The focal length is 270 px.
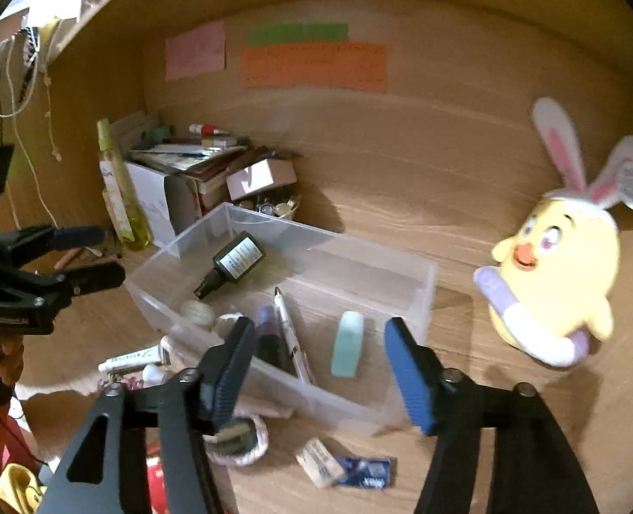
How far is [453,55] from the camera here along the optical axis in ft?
0.665

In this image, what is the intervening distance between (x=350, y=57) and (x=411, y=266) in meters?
0.256

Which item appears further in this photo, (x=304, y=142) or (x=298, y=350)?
(x=304, y=142)

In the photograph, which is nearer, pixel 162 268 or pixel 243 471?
pixel 243 471

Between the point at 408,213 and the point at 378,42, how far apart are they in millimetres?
229

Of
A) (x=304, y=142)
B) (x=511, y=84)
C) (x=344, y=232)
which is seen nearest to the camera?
(x=511, y=84)

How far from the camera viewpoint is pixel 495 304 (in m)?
0.208

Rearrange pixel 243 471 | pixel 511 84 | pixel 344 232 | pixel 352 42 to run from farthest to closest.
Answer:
pixel 344 232, pixel 352 42, pixel 511 84, pixel 243 471

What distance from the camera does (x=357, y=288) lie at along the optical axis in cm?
30.2

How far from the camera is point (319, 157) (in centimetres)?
35.3

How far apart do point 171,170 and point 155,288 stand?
14.7 cm

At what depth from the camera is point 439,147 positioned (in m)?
0.279

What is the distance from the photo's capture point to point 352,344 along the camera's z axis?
0.240m

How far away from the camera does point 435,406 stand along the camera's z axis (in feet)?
0.205

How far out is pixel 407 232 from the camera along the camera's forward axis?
0.365 metres

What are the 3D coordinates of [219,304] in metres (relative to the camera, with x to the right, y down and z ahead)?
(-0.111, 0.054, 0.288)

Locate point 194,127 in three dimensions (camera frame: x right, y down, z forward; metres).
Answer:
(-0.210, -0.223, 0.386)

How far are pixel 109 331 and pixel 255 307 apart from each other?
194mm

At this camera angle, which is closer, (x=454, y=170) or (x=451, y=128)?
(x=451, y=128)

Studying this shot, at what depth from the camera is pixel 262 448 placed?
0.482 ft

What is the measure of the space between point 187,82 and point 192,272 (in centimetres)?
33.2

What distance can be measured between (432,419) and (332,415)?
13.1 centimetres

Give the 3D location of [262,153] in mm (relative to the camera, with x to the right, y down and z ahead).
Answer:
(-72, -140, 335)
